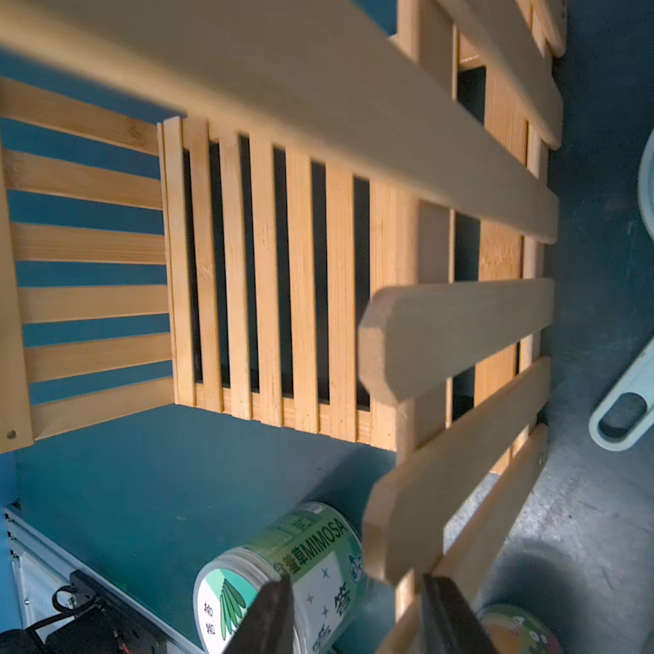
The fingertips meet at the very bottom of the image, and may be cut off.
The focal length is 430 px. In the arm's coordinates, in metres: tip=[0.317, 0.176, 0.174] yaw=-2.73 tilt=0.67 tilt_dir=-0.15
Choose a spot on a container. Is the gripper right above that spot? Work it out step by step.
Container: at (307, 547)
Spot straight below the gripper: (525, 427)
Offset right in the image ~ -0.118 m
Offset up in the image ~ -0.083 m
Image right, in the arm's axes = (cos(yaw), sin(yaw)) = (cos(-2.73), sin(-2.73)) = (-0.916, -0.400)
Image up, in the arm's axes = (-sin(yaw), cos(yaw)) = (0.400, -0.916)
Move = offset right * image right + offset up * image up = -0.118 * (-0.916, -0.400) + (-0.083) * (0.400, -0.916) = (0.075, 0.123) m
Target = tip + move = (0.317, 0.176) + (0.075, 0.123) = (0.392, 0.299) m
Length of the move = sqrt(0.075**2 + 0.123**2) = 0.144 m
Lined up (within 0.02 m)? 0.144 >= 0.02, so no
